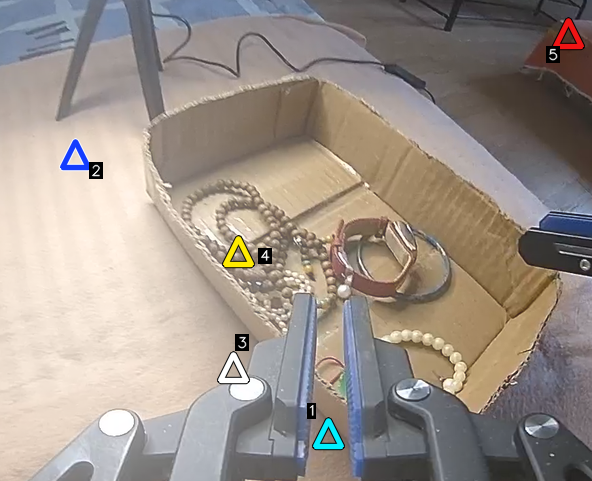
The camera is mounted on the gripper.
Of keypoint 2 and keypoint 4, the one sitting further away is keypoint 2.
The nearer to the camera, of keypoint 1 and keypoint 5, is keypoint 1.
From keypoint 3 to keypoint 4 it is 3.1 inches.
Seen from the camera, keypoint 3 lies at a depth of 9.3 inches.
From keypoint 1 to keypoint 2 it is 11.6 inches.
